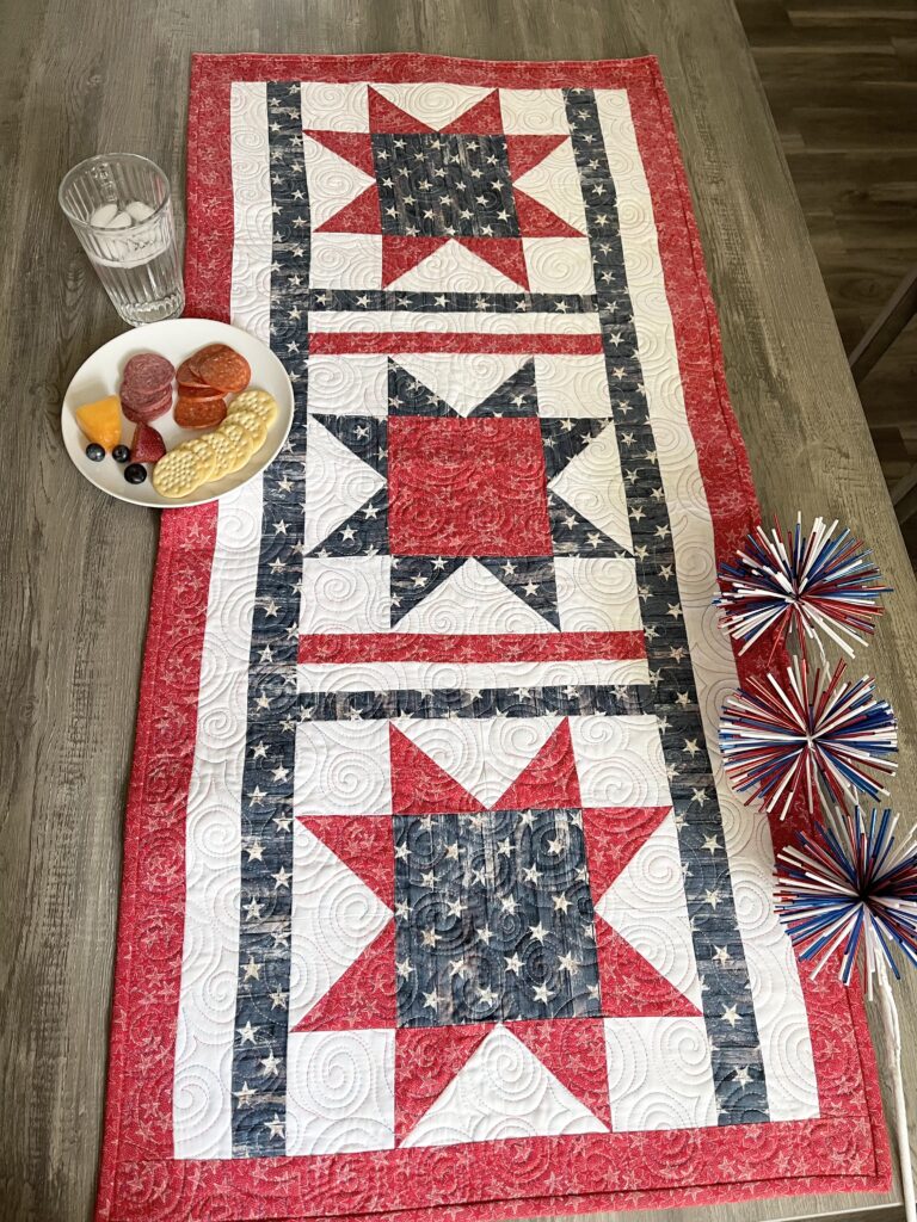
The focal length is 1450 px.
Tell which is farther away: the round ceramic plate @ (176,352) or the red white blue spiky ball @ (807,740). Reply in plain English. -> Looks like the round ceramic plate.
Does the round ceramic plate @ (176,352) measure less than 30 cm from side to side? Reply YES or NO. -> YES
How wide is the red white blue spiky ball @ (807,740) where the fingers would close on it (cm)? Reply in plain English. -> 11.9 cm, roughly.
